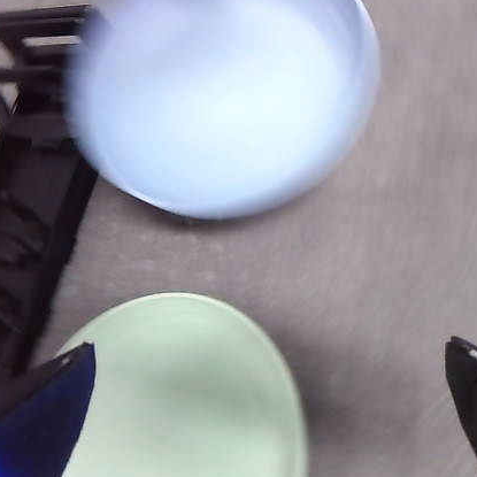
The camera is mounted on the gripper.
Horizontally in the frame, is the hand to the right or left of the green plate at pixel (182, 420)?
right
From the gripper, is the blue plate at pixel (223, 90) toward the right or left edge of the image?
left
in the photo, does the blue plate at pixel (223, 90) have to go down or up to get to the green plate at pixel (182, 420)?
down
